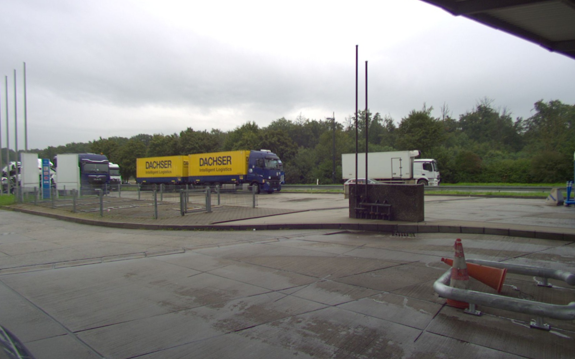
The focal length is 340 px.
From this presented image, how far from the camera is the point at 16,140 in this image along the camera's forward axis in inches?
1040

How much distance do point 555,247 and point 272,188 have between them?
25.1 metres

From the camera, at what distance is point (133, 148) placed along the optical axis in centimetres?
6760

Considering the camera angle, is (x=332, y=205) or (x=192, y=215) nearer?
(x=192, y=215)

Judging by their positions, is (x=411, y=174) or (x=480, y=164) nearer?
(x=411, y=174)

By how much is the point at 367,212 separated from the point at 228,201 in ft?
24.1

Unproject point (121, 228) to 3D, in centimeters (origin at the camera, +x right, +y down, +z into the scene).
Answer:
(-508, 147, 1036)

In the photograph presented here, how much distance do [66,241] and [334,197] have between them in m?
19.9

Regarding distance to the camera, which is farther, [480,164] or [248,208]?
[480,164]

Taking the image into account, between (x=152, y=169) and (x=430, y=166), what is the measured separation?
30.0 metres

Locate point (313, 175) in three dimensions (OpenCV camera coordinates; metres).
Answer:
(3.92, -0.61, 51.60)

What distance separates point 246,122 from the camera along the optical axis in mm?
58384

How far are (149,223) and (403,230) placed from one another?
24.7 feet

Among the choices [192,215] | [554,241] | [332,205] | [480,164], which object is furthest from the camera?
[480,164]

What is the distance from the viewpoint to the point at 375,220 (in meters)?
10.1

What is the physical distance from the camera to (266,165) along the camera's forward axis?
32291 mm

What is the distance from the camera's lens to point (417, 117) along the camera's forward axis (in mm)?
44134

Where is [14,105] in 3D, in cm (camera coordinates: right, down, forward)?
(-2126, -563, 2617)

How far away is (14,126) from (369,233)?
96.5ft

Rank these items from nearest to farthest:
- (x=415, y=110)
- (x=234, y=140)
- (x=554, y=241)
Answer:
(x=554, y=241) < (x=415, y=110) < (x=234, y=140)

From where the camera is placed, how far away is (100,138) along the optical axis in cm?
7599

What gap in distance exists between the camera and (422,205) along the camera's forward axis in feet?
31.7

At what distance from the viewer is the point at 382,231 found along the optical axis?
30.4 feet
